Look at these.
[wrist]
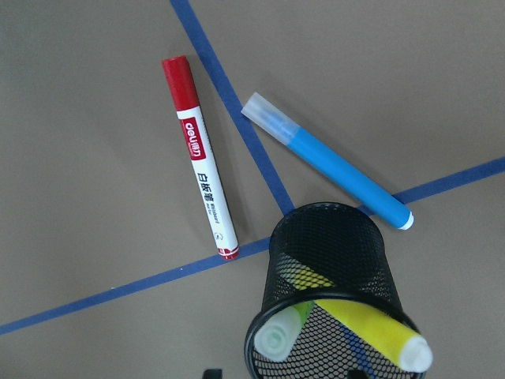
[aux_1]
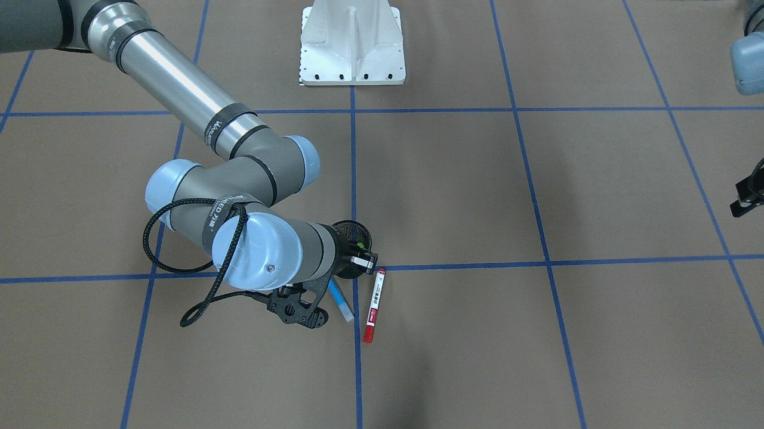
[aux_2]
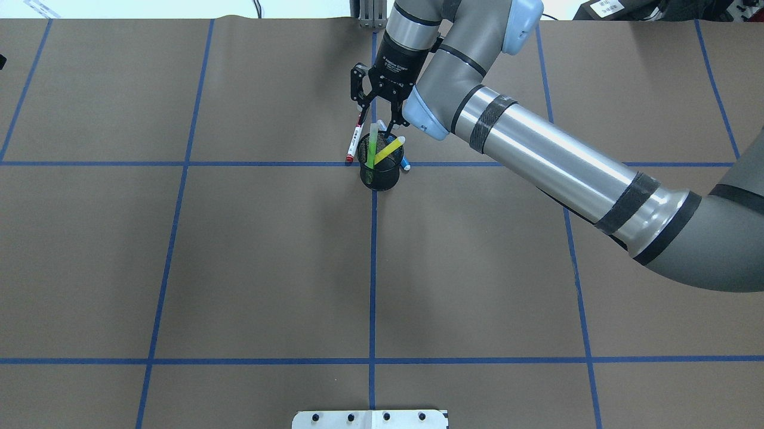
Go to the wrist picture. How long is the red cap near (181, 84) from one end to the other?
3.0 cm.
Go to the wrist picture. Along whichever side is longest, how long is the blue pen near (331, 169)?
13.2 cm.
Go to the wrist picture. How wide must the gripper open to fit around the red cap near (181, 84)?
1.5 cm.
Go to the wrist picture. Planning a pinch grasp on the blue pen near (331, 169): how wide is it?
1.5 cm.
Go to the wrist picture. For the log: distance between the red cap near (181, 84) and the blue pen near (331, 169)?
10.6 cm.
